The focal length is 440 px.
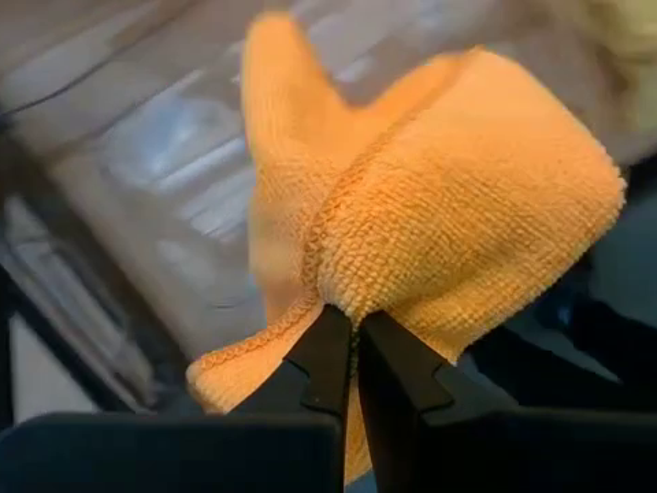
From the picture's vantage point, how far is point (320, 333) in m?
0.09

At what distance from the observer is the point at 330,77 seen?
275 millimetres

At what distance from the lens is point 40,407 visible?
349mm

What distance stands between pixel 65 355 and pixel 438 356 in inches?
13.65

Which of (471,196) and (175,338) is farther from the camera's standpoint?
(175,338)

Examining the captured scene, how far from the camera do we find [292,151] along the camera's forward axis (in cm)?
12.6

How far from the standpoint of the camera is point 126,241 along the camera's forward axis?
308mm

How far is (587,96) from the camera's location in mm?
283

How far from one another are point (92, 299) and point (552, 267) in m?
0.31

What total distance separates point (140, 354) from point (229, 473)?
1.108 feet

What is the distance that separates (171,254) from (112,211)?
0.160 feet

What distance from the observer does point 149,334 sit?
33.1 centimetres

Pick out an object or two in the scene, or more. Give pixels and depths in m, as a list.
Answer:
- orange towel [448,206]: 0.108 m

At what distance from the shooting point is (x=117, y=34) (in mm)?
264

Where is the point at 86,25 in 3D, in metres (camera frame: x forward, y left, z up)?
(0.262, 0.146, 0.134)

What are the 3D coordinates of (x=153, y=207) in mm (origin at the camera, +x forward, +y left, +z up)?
(300, 120, 27)

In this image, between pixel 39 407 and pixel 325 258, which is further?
pixel 39 407

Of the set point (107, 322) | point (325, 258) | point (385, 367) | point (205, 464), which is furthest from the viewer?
point (107, 322)
